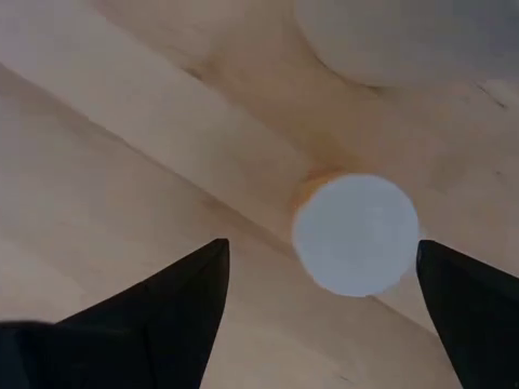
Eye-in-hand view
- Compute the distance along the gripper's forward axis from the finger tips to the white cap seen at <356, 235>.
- 0.021 m.
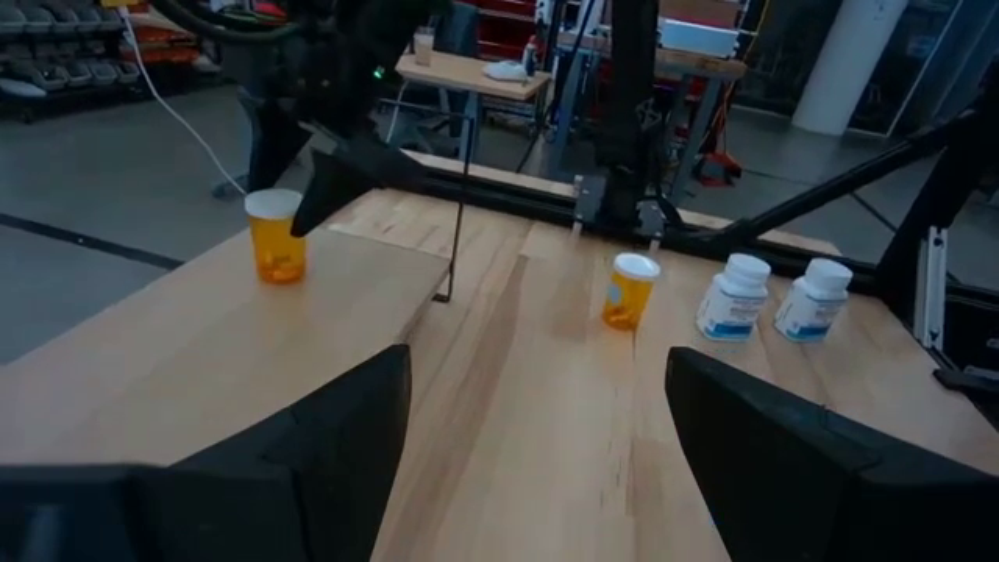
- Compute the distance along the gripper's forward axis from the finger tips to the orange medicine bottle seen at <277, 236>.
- 0.282 m.
